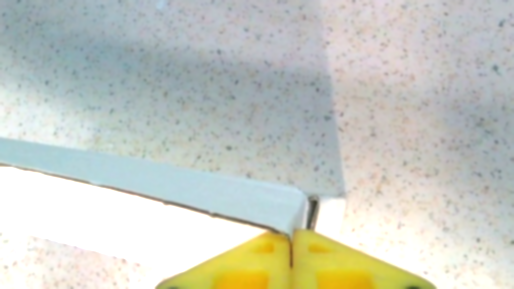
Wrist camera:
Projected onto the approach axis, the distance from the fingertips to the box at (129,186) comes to 2.1 cm.
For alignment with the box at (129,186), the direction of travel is left.
